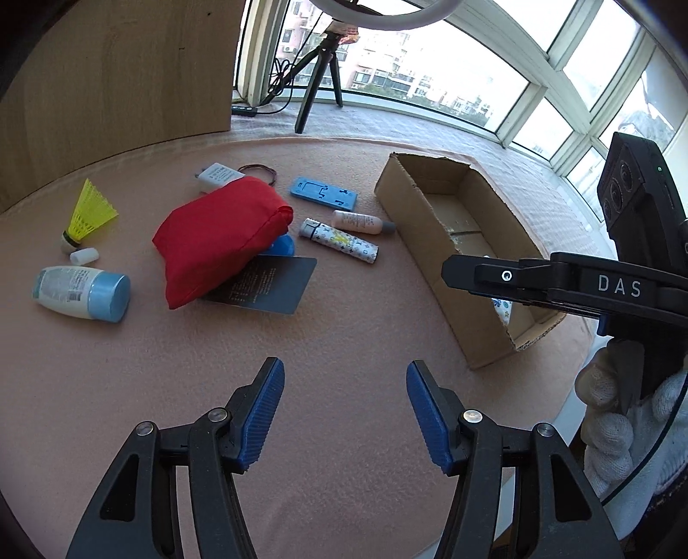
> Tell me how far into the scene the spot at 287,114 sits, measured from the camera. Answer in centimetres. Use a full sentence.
The depth of the spot at 287,114 is 39.9 centimetres.
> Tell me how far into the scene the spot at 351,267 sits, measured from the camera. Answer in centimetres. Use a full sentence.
The depth of the spot at 351,267 is 26.2 centimetres.
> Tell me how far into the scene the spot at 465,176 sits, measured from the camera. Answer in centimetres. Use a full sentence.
The depth of the spot at 465,176 is 36.1 centimetres.
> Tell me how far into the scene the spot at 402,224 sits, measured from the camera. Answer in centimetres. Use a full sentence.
The depth of the spot at 402,224 is 29.4 centimetres.
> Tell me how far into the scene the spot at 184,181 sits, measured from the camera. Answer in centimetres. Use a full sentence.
The depth of the spot at 184,181 is 25.8 centimetres.
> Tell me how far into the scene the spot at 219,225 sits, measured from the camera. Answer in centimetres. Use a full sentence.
The depth of the spot at 219,225 is 18.1 centimetres.
